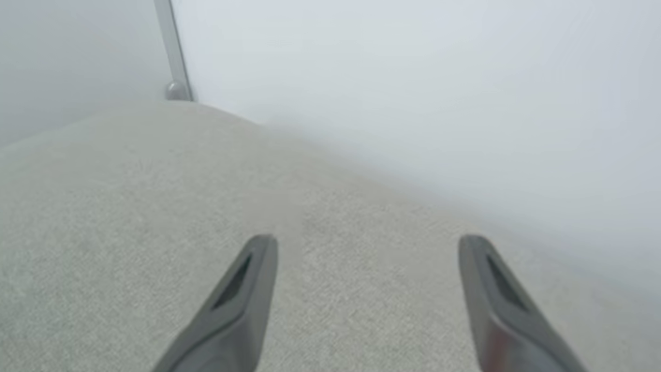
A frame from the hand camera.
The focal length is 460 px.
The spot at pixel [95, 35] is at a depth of 909 millimeters.
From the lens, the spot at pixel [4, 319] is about 333 millimeters away.
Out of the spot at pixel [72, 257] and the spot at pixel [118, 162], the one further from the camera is the spot at pixel [118, 162].
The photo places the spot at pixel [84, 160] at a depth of 527 millimeters.
